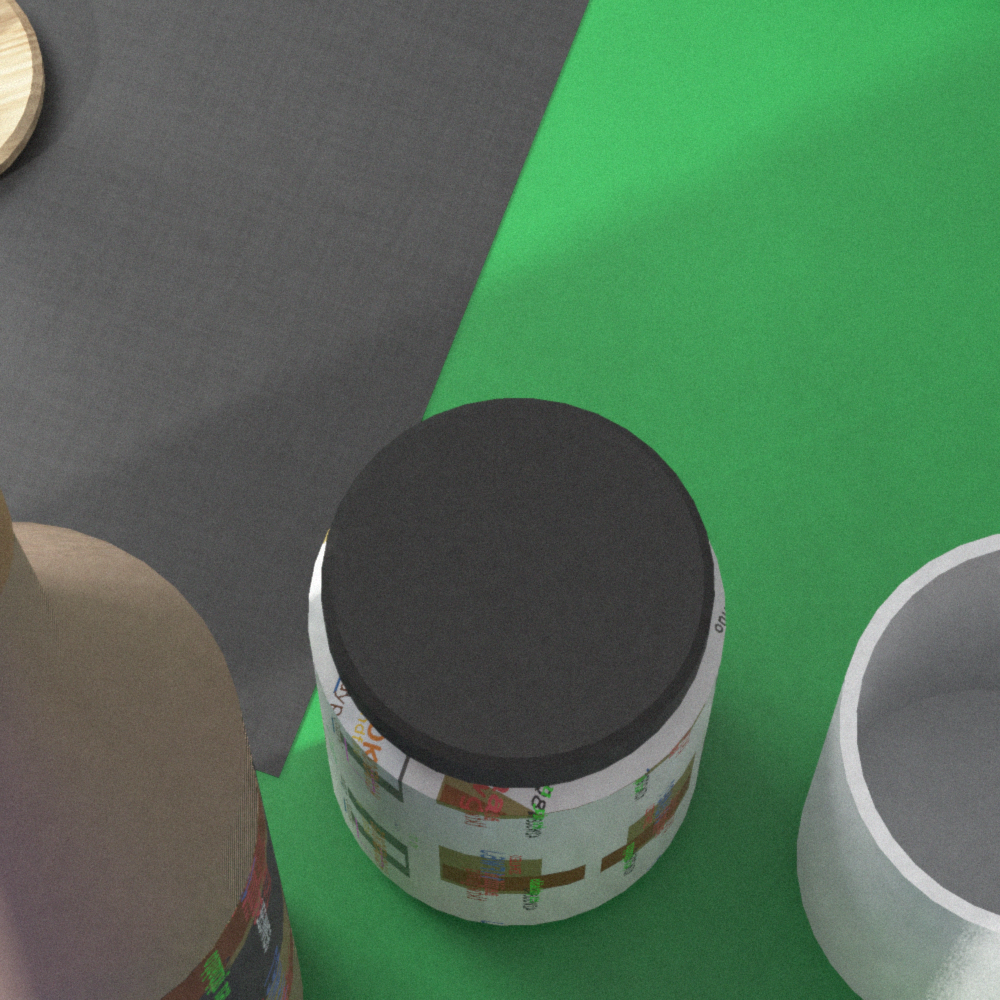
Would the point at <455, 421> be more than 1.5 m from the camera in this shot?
no

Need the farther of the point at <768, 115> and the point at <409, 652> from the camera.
the point at <768, 115>

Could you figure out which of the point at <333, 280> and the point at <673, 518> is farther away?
the point at <333, 280>

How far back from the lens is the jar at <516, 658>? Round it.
0.63 m

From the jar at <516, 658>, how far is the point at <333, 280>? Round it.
0.17 m

